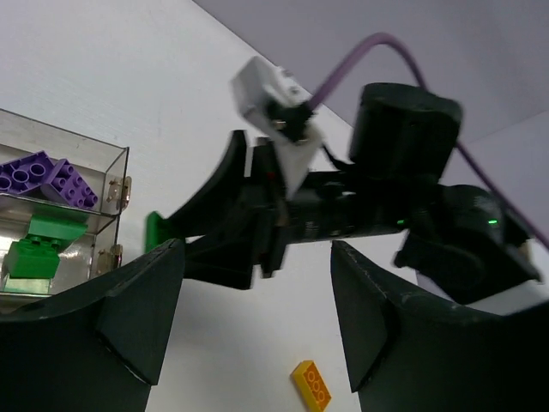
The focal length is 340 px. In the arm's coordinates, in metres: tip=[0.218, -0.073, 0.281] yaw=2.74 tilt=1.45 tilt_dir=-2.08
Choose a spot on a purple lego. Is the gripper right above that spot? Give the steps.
Purple lego: at (21, 175)
Where the gripper would land: (68, 328)
Error right in the image ≈ -0.084 m
Error up in the image ≈ 0.128 m
Image right, in the arm's axes = (cos(yaw), sin(yaw)) = (cos(2.74), sin(2.74)) = (-0.920, 0.391)
Image up, in the arm's axes = (-sin(yaw), cos(yaw)) = (-0.391, -0.920)
Move = error right * image right + error up * image up = -0.084 * (-0.920, 0.391) + 0.128 * (-0.391, -0.920) = (0.027, -0.151) m
Goal = tip + move = (0.218, -0.073) + (0.027, -0.151) = (0.245, -0.224) m
Length of the move = sqrt(0.027^2 + (-0.151)^2) = 0.153 m
Lined up (within 0.02 m)? 0.153 >= 0.02, so no
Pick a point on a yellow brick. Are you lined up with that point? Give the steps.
Yellow brick: at (307, 378)
Where the gripper would land: (68, 328)
Error right in the image ≈ 0.316 m
Error up in the image ≈ -0.029 m
Image right, in the arm's axes = (cos(yaw), sin(yaw)) = (cos(2.74), sin(2.74)) = (-0.920, 0.391)
Image up, in the arm's axes = (-sin(yaw), cos(yaw)) = (-0.391, -0.920)
Move = error right * image right + error up * image up = 0.316 * (-0.920, 0.391) + (-0.029) * (-0.391, -0.920) = (-0.279, 0.150) m
Goal = tip + move = (0.218, -0.073) + (-0.279, 0.150) = (-0.061, 0.077) m
Length of the move = sqrt((-0.279)^2 + 0.150^2) = 0.317 m
Lined up (within 0.02 m)? 0.317 >= 0.02, so no
